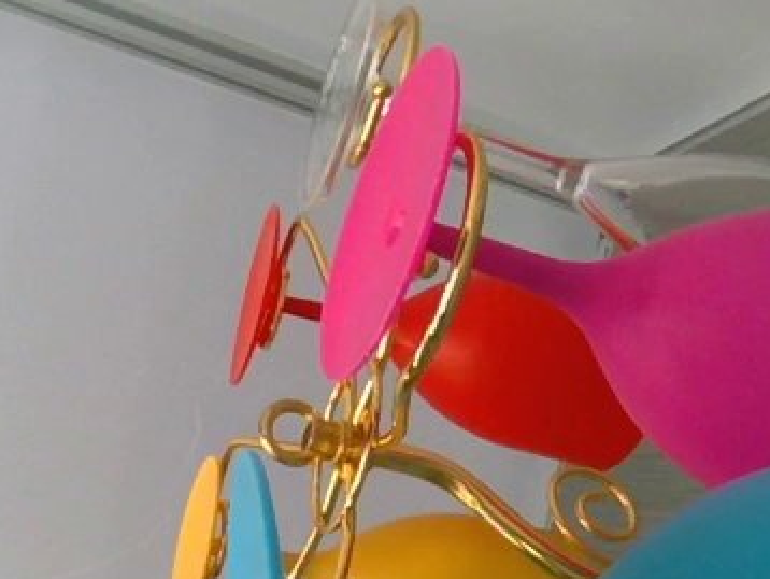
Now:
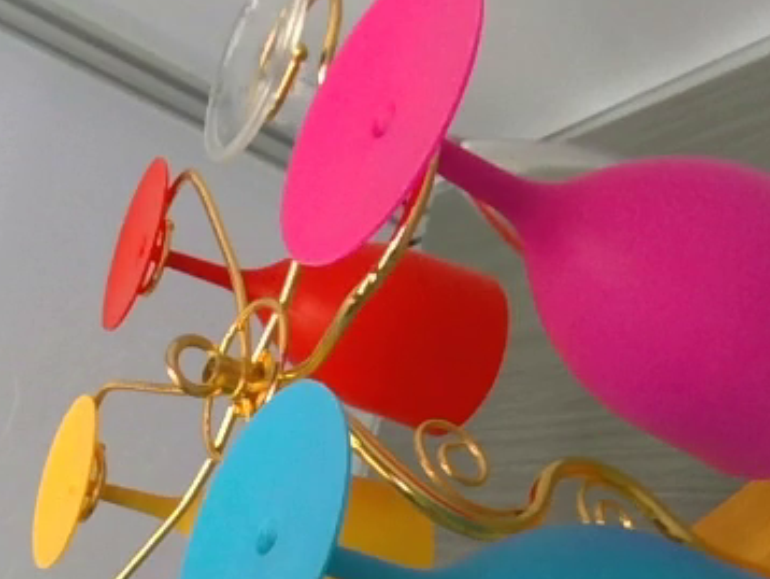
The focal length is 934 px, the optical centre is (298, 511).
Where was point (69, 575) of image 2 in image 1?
out of view
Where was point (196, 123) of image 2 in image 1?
hidden
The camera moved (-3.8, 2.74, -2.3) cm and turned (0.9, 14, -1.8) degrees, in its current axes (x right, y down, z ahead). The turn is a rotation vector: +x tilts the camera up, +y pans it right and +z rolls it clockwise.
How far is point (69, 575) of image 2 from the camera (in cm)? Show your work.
In image 1: out of view, so can't triangulate
Depth ≈ 79.6 cm
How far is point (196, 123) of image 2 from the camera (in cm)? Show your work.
In image 1: hidden, so can't triangulate
Depth ≈ 83.0 cm
